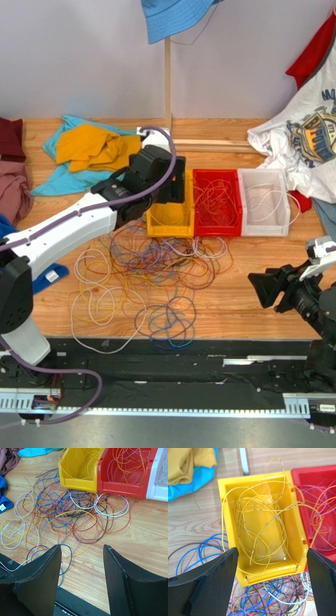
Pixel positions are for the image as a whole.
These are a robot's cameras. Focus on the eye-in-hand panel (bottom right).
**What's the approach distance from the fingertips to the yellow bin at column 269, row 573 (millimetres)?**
34 mm

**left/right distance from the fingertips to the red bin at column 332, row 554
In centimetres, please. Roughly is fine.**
11 cm right

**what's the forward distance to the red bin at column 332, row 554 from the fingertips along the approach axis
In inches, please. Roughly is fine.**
3 in

